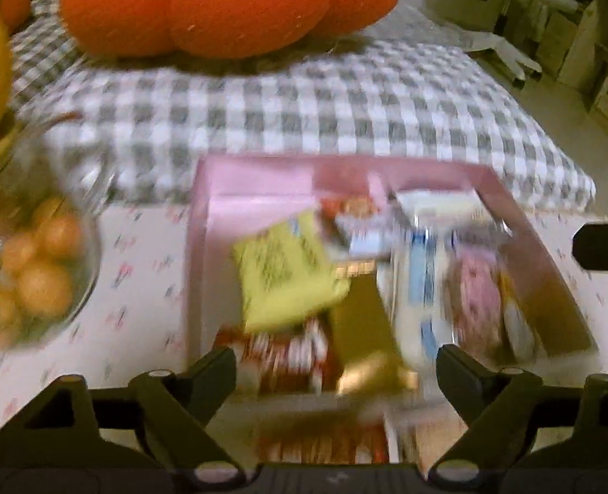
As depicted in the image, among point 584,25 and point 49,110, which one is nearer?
point 49,110

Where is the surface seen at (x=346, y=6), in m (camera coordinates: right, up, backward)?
(0.033, 0.211, -0.314)

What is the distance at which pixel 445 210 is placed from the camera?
324 mm

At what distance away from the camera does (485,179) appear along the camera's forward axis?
34.1cm

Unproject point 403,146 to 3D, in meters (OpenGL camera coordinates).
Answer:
(0.085, 0.087, -0.339)

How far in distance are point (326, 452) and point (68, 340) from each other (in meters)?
0.178

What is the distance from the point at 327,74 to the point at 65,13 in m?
0.254

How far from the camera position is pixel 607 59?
1.486 meters

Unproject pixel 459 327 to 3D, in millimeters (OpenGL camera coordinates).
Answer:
(94, -49, -235)

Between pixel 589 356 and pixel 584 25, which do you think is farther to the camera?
pixel 584 25

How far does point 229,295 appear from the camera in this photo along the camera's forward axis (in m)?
0.269

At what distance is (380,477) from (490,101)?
1.381ft

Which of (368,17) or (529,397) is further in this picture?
(368,17)

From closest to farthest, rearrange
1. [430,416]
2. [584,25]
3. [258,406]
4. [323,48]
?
[258,406] → [430,416] → [323,48] → [584,25]

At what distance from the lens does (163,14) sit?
26.8 cm

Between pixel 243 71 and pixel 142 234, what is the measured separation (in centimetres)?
16.8

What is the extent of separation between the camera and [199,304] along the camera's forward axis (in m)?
0.244

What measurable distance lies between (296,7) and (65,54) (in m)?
0.362

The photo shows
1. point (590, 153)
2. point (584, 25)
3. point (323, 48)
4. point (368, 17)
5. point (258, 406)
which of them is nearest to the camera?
point (258, 406)

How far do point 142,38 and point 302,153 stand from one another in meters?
0.167

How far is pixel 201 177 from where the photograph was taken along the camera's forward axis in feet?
0.962

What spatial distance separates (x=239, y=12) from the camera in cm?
26.9

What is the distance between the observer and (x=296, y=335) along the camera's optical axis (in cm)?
21.6
